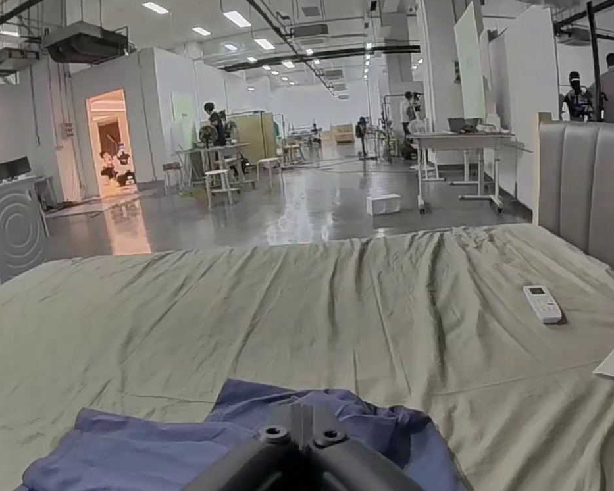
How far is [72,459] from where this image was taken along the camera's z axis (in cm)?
37.7

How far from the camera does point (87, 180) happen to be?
725.6 cm

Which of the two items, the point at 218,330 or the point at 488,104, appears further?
the point at 488,104

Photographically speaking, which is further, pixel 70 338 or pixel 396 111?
pixel 396 111

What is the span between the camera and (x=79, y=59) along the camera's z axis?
6107mm

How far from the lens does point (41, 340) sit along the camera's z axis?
0.697m

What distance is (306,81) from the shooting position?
7.508 meters

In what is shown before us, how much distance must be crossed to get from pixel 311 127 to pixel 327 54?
5.416ft

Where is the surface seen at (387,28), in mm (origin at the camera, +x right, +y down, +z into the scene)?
(1726, -4656, 7047)

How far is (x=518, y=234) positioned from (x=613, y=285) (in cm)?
42.5

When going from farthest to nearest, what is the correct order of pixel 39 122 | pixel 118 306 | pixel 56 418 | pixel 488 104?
pixel 39 122
pixel 488 104
pixel 118 306
pixel 56 418

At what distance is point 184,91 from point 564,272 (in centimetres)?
831.7

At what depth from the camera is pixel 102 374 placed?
0.572 metres

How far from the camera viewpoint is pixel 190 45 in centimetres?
755.6

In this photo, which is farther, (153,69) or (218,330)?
(153,69)

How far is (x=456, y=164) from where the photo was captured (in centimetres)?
552.8

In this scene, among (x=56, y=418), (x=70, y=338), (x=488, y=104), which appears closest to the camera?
(x=56, y=418)

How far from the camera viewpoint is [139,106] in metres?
6.860

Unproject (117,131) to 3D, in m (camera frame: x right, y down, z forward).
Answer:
(-4.090, -2.478, 7.173)

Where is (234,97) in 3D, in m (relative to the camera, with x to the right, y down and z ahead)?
(-1.593, -3.264, 7.741)

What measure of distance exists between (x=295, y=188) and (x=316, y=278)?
15.440 feet

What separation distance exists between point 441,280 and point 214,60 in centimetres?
849.2

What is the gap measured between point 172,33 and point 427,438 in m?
9.142
